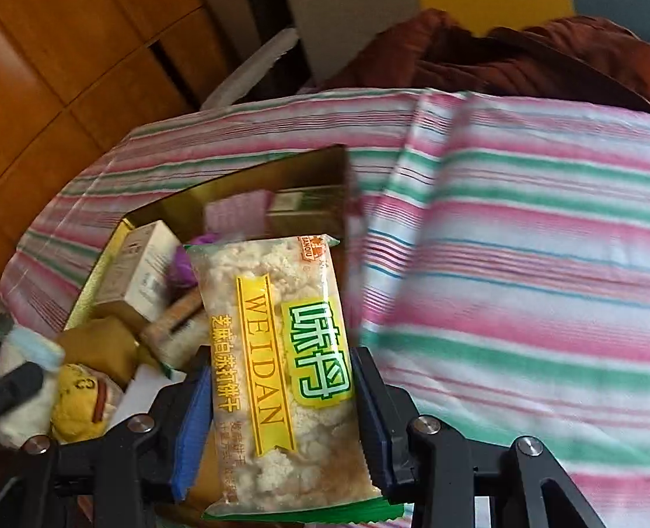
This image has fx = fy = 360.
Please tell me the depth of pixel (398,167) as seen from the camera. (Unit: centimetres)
Looks like 31.3 cm.
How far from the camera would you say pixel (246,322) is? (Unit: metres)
Roughly 0.112 m.
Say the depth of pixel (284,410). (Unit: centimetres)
Somewhere near 9.9 cm.
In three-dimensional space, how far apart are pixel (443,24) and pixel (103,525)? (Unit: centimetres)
Looks like 62.4 cm.
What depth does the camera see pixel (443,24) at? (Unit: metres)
Close to 0.447 m.
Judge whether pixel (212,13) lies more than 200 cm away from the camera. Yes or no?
no
